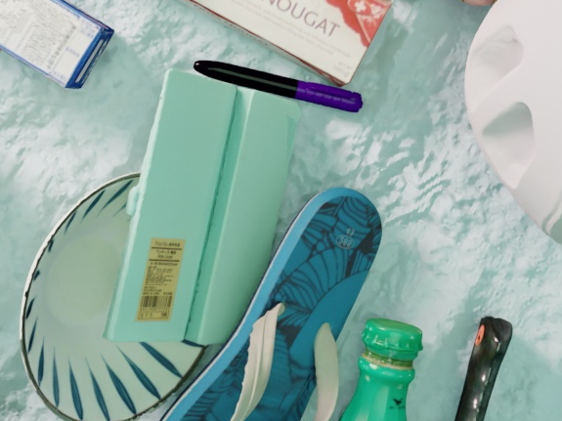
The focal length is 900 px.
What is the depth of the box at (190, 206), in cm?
63.7
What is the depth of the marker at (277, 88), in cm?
69.0
